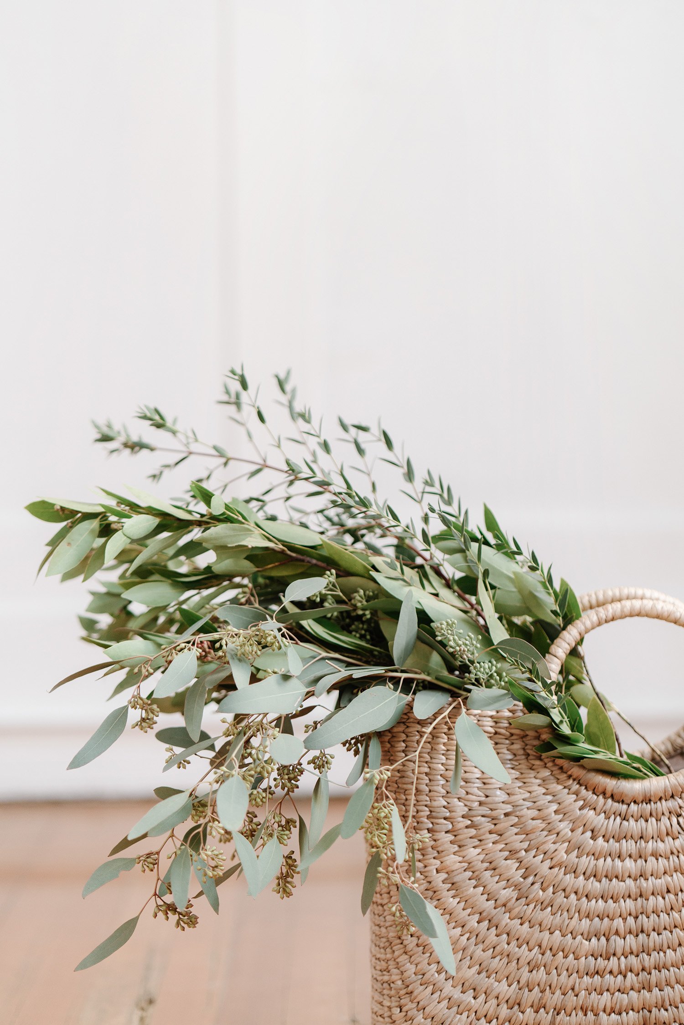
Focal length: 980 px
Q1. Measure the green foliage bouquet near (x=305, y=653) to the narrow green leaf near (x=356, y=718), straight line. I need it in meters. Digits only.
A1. 0.081

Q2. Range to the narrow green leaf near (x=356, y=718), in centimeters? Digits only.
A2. 67.9

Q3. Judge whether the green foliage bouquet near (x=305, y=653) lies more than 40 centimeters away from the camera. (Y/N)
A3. Y

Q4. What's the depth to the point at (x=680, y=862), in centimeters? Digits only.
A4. 72.3

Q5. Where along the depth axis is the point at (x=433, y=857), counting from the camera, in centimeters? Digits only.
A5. 73.6

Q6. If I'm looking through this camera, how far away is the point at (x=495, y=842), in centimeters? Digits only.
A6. 72.7

